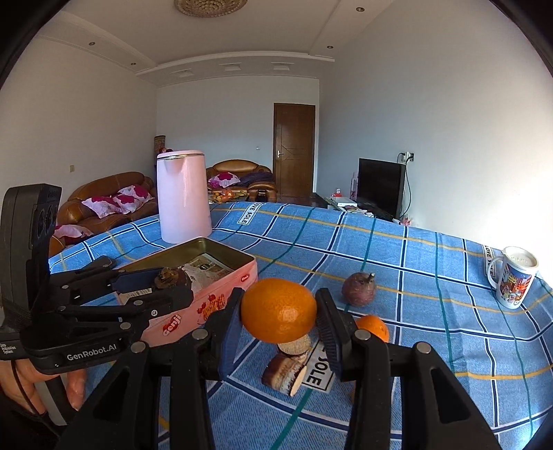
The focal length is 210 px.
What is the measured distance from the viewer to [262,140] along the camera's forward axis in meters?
4.090

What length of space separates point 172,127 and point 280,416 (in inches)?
194.89

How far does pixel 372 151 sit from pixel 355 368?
8.071 feet

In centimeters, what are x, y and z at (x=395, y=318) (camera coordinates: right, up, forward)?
(16.1, -11.0, 24.7)

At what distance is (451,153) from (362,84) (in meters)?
1.704

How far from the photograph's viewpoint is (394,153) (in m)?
1.668

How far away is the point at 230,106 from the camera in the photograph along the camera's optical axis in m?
3.721

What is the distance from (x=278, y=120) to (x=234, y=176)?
1.650 metres

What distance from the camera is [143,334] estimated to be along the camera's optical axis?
0.172m

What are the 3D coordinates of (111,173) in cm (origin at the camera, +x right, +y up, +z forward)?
(-272.2, 105.9, 252.7)

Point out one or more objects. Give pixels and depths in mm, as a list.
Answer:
- blue checked tablecloth (397,249): 394 mm
- orange (278,310): 95 mm

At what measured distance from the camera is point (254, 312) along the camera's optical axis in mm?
97

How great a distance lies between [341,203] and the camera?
222.1 cm

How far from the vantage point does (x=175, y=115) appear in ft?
11.860

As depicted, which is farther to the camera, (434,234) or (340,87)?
(340,87)

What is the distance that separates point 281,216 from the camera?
526 millimetres

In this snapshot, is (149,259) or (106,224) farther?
(106,224)

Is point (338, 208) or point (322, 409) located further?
point (338, 208)
